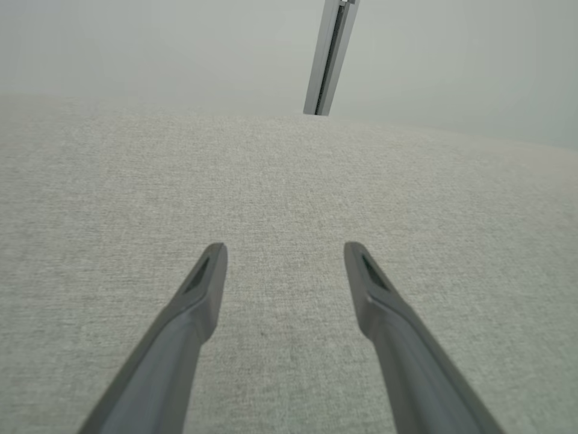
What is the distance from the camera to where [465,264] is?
0.19 m

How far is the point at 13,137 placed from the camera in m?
0.23

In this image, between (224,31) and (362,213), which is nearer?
(362,213)

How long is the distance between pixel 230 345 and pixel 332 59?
66.0 centimetres

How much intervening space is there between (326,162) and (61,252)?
19.8 centimetres

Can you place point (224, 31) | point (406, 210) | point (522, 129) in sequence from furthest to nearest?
point (522, 129) → point (224, 31) → point (406, 210)

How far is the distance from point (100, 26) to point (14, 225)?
21.78 inches

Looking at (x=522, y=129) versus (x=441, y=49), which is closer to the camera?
(x=441, y=49)

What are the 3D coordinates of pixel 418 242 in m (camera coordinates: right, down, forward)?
(0.086, 0.017, 0.200)

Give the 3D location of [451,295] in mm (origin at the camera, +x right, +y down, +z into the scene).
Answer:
(93, 45, 171)

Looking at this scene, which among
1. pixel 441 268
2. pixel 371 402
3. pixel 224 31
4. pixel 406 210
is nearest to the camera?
pixel 371 402

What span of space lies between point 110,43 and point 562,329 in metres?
0.75

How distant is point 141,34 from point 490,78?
793mm

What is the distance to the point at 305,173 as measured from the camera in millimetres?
242

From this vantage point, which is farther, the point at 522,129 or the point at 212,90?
the point at 522,129

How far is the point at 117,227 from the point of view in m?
0.17

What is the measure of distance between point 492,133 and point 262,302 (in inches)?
36.79

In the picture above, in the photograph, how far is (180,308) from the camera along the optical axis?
0.07 meters

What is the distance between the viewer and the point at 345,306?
0.508 ft

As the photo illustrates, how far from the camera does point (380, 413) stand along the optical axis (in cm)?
12.3

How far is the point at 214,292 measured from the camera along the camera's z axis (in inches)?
3.30

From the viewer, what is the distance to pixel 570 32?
646 mm

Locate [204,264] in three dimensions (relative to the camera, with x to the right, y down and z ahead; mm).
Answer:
(-26, 14, 91)
